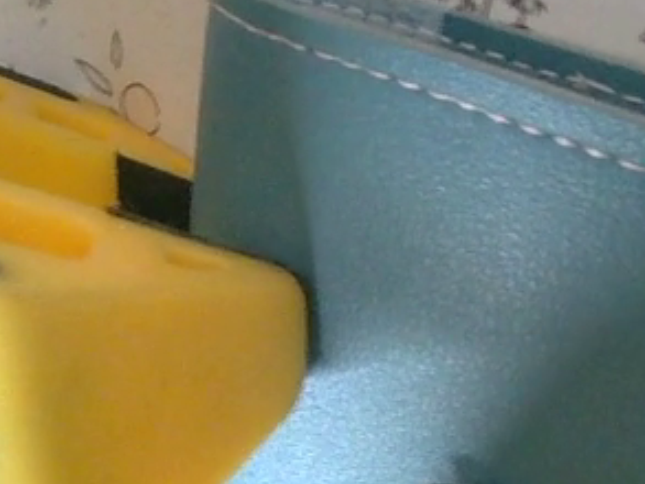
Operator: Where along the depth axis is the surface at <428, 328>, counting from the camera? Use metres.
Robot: 0.084 meters
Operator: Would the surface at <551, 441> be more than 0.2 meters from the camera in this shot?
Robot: no
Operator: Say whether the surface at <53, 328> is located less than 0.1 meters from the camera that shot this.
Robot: yes
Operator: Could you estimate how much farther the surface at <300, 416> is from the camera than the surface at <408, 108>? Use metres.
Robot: 0.020 meters
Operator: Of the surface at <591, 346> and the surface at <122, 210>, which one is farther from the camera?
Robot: the surface at <122, 210>
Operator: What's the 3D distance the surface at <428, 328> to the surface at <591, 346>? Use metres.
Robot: 0.016 meters
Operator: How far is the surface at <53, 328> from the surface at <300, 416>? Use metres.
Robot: 0.041 meters
